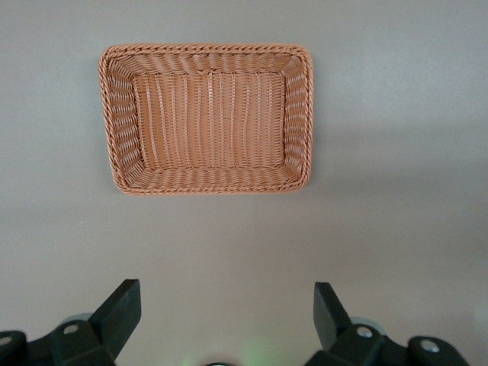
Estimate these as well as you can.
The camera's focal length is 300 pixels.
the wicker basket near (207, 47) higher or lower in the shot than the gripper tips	higher
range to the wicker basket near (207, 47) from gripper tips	413 mm
